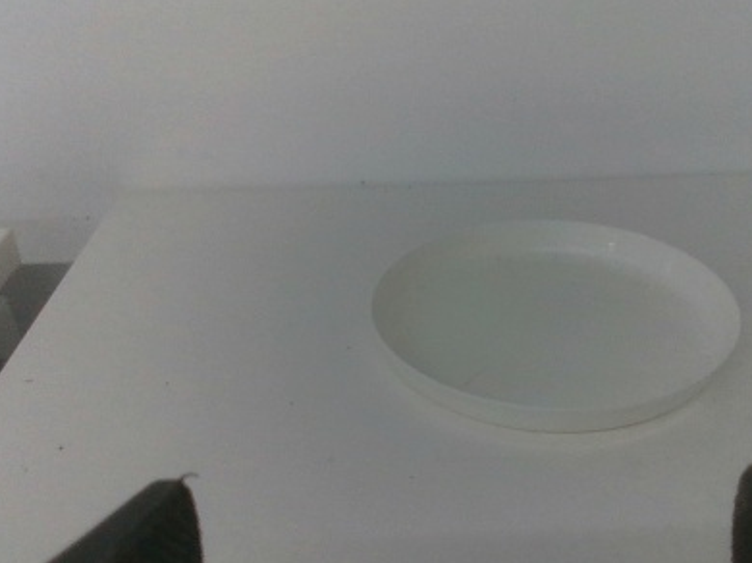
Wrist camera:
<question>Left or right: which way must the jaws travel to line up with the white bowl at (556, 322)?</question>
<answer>right</answer>
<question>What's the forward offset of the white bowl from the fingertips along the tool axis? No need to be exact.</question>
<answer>0.33 meters</answer>
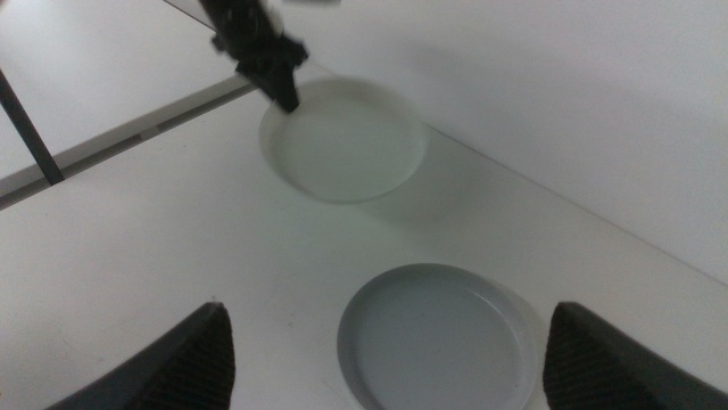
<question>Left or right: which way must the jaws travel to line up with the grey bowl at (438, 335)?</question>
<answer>right</answer>
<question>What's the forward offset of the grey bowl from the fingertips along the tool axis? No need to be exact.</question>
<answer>0.33 meters</answer>
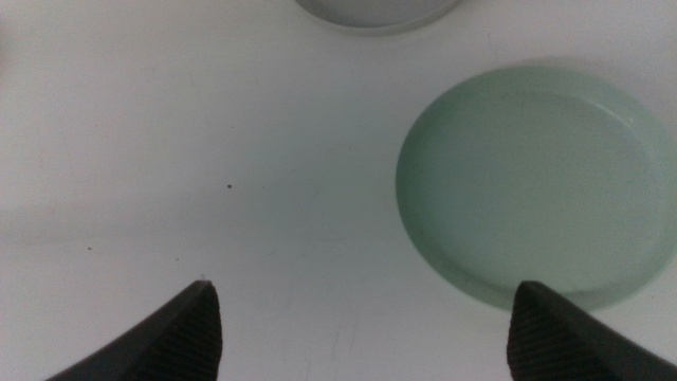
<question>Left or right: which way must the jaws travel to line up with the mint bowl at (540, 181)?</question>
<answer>right</answer>
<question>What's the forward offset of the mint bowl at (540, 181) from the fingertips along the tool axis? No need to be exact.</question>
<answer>0.22 meters</answer>
